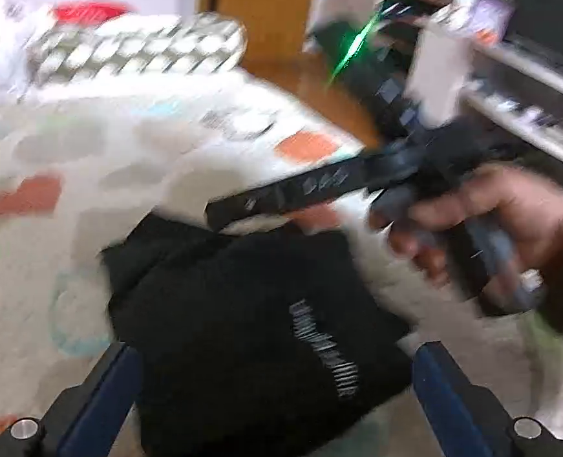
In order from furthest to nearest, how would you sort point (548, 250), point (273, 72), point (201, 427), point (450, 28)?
1. point (273, 72)
2. point (450, 28)
3. point (548, 250)
4. point (201, 427)

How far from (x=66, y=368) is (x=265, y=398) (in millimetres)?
140

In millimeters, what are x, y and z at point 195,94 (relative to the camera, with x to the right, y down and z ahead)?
(-150, -236, 663)

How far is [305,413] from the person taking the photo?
202mm

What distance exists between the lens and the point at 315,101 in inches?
93.55

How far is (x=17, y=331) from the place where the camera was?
24.1cm

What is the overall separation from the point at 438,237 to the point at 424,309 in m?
0.116

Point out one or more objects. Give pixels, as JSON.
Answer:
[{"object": "black pants", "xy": [232, 313]}]

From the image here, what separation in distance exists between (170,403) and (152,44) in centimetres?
69.2

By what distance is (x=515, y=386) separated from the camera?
268 mm

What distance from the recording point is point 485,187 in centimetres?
20.0

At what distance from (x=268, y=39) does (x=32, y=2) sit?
1874 millimetres

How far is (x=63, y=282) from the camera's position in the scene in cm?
28.9

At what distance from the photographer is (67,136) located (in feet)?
1.547

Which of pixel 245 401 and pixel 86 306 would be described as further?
pixel 86 306

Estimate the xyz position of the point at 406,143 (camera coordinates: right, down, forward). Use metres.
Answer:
(0.067, -0.045, 0.202)

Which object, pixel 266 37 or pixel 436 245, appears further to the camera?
pixel 266 37

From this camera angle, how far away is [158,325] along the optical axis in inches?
9.40
